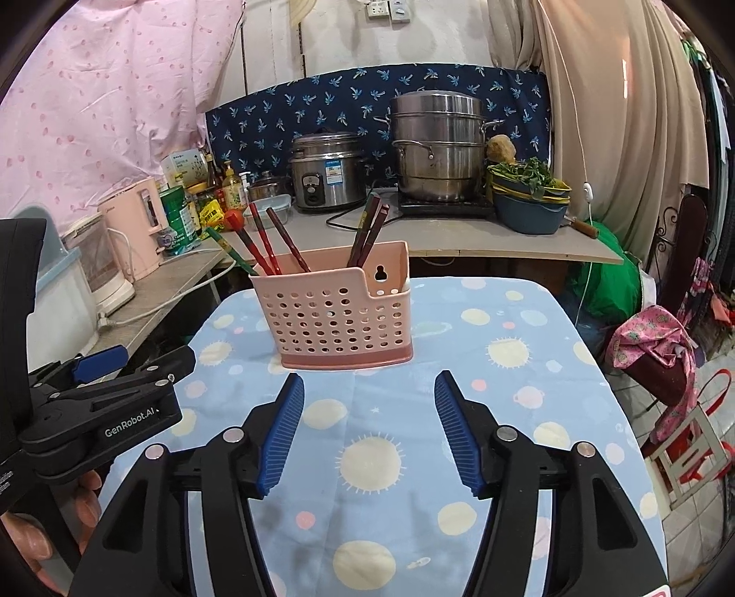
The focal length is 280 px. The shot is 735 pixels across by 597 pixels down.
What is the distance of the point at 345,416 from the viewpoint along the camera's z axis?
1.013ft

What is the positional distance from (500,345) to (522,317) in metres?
0.089

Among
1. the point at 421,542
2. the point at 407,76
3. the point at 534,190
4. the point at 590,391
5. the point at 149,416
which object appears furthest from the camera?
the point at 407,76

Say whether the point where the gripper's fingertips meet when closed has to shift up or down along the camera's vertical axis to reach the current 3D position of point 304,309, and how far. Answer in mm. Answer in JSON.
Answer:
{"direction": "up", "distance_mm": 35}

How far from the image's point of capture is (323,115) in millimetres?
911

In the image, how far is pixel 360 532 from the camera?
0.197 metres

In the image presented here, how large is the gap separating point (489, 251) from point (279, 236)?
542mm

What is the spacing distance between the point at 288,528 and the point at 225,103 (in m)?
1.388

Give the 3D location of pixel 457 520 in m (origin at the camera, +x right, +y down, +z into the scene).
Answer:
(0.079, 0.190, 0.194)

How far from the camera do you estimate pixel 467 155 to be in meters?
0.657

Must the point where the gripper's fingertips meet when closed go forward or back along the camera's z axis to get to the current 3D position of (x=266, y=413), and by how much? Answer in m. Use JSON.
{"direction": "back", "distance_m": 0.042}

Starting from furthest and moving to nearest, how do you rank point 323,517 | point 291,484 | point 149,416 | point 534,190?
point 534,190, point 291,484, point 323,517, point 149,416

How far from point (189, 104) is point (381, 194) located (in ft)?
2.977

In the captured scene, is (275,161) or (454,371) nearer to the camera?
(454,371)

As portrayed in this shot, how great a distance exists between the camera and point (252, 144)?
100.5 centimetres

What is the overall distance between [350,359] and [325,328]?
0.059 meters

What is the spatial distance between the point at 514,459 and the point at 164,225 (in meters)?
0.816

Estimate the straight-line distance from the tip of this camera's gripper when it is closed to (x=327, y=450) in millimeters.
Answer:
189

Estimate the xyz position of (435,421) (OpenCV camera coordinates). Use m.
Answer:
(0.072, 0.123, 0.288)

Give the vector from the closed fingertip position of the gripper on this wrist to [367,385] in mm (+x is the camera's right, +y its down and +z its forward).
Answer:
(-4, 58, 215)

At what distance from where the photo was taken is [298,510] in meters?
0.217

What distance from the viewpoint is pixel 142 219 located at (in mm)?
535

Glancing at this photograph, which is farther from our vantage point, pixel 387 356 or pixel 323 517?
pixel 387 356

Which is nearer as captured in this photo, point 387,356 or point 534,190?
point 387,356

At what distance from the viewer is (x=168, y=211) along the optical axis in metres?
0.645

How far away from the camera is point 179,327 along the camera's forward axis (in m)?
0.636

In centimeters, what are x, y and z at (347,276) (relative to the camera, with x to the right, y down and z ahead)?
(-2.4, -3.4, 29.8)
